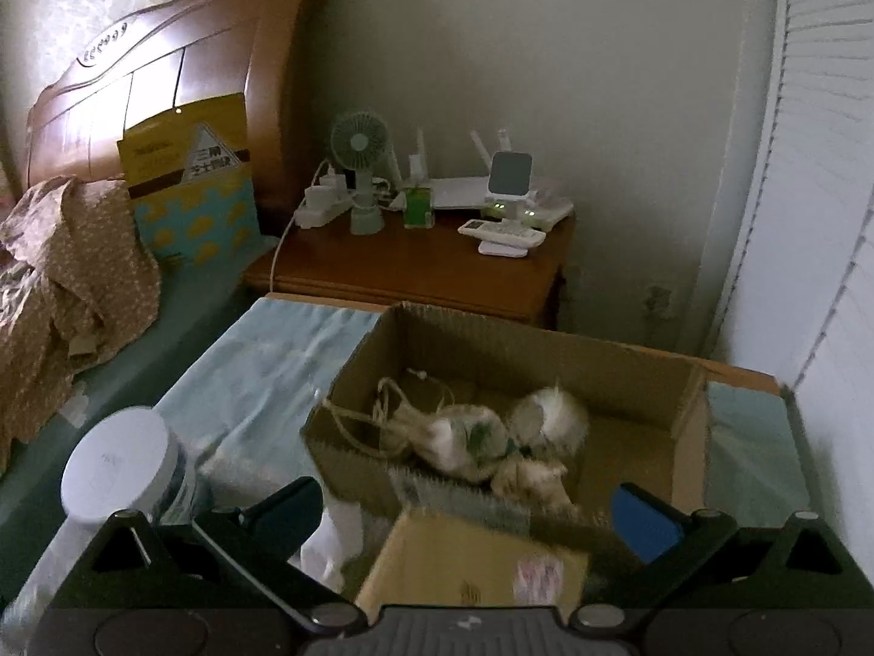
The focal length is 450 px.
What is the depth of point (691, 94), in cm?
60.2
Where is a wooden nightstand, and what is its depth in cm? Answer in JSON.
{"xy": [424, 267], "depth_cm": 62.9}
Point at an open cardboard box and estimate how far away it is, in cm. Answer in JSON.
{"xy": [515, 352], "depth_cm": 31.4}
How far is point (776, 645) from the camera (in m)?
0.043
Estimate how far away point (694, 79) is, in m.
0.580
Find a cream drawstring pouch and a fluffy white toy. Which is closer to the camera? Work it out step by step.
Cream drawstring pouch: pixel (461, 440), depth ~ 25.6 cm
Fluffy white toy: pixel (555, 416), depth ~ 28.8 cm
Compare the depths: 25.6 < 28.8
Answer: cream drawstring pouch
